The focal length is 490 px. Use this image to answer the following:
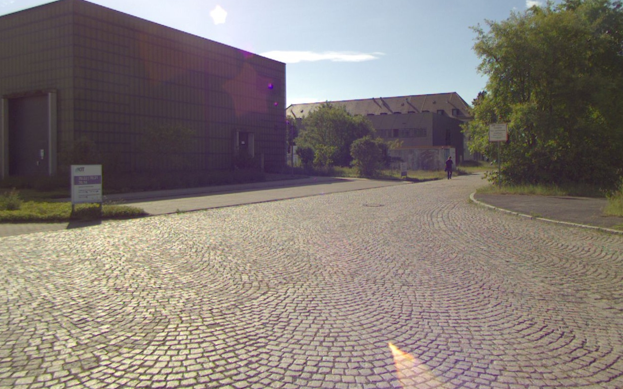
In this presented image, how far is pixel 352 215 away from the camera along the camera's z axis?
42.5ft

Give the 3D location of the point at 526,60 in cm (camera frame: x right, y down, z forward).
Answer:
(1010, -604, 2296)

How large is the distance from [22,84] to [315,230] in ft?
89.6

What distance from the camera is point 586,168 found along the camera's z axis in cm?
2191

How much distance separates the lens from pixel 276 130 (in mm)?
46232

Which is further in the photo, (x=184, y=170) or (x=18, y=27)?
(x=18, y=27)

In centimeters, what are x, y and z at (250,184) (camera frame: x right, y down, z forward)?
(-317, -51, 2545)

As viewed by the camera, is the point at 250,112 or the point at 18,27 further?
the point at 250,112

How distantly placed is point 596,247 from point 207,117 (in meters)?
32.4

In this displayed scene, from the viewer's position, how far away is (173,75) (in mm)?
34371

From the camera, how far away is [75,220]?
12095mm

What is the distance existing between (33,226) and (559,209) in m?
13.1

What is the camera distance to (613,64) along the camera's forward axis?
27.2 m

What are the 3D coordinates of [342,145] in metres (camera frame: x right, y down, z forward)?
(3.36, -5.12, 53.68)

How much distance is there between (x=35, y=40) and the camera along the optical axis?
28902mm

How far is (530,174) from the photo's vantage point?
2249cm

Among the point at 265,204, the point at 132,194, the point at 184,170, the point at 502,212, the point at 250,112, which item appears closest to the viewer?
the point at 502,212

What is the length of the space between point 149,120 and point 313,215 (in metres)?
18.2

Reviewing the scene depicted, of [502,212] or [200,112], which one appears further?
[200,112]

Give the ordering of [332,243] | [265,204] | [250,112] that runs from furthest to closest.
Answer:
1. [250,112]
2. [265,204]
3. [332,243]

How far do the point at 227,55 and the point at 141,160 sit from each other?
1218cm

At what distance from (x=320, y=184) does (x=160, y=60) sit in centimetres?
1549

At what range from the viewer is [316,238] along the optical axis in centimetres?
953
